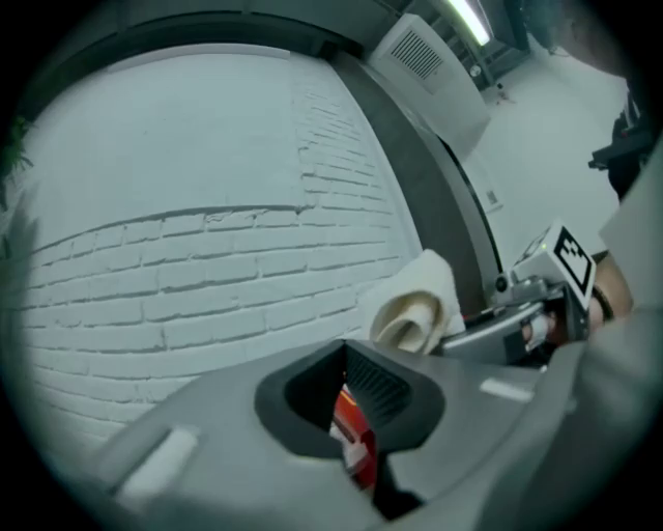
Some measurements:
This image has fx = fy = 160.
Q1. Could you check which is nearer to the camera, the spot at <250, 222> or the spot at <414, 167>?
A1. spot at <250, 222>

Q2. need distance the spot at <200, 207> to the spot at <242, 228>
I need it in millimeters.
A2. 127

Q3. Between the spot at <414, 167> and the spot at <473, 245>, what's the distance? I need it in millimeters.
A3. 390

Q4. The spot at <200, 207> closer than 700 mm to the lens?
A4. Yes.

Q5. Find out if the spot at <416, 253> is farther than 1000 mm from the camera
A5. No.

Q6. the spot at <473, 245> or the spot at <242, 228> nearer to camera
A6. spot at <242, 228>

